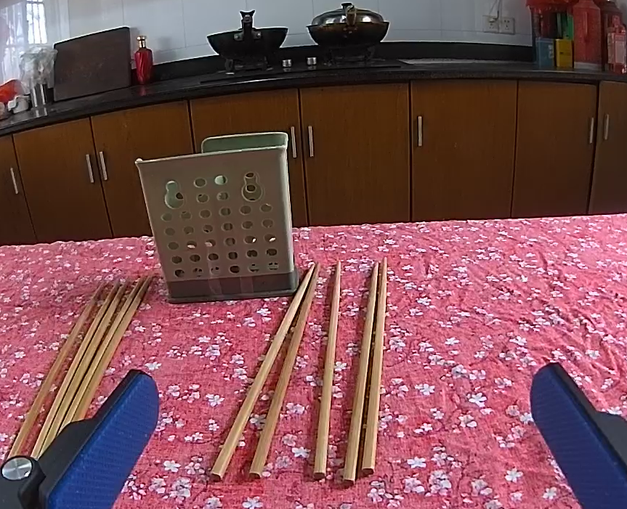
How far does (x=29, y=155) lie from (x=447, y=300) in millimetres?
1697

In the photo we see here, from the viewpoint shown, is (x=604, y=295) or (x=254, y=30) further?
(x=254, y=30)

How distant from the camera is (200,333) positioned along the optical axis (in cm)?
37.8

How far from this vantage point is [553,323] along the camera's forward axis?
34.6 centimetres

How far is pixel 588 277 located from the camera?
411mm

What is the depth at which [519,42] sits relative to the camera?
6.197 feet

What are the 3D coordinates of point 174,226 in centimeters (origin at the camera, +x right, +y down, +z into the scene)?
(-12.7, -2.5, 39.5)

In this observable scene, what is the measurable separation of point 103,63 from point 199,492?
2099 millimetres

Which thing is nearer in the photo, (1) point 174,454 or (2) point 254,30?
(1) point 174,454

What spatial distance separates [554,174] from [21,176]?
2.149 metres

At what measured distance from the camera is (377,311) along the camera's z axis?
15.22 inches

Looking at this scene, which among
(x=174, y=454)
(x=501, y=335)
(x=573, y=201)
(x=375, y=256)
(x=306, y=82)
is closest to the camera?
(x=174, y=454)

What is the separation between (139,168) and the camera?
36.5cm

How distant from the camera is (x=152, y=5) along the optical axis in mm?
1773

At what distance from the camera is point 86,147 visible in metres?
1.480

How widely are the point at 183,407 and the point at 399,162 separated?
4.605ft

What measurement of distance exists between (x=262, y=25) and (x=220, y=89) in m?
0.642

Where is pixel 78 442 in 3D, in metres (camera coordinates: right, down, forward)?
(-0.051, 0.040, 0.080)

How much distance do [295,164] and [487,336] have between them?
1289mm

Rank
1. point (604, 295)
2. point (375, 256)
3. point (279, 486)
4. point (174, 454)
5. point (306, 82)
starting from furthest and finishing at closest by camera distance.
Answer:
point (306, 82)
point (375, 256)
point (604, 295)
point (174, 454)
point (279, 486)

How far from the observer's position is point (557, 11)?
166.8 centimetres

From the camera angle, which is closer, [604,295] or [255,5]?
[604,295]

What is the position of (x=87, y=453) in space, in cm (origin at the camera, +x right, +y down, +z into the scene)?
(-4.8, 4.1, 7.9)
